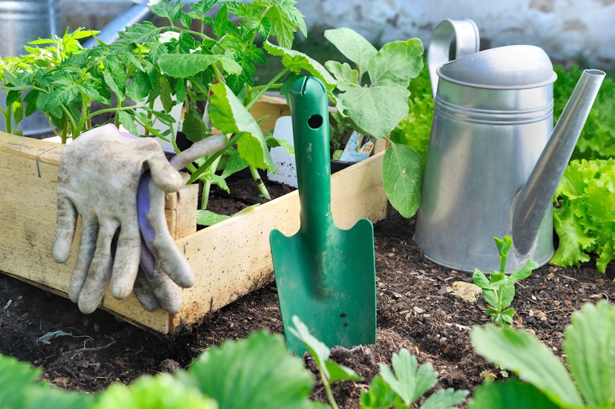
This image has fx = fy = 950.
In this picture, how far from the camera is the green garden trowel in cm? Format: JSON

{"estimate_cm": 94}

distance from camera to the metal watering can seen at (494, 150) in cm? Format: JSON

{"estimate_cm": 109}

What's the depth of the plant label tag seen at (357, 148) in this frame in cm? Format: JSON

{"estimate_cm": 119}

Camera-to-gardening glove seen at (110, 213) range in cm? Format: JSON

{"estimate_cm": 87}

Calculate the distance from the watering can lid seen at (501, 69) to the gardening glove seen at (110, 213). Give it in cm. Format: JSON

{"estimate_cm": 47}

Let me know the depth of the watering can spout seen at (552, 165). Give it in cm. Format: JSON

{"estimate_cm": 104}

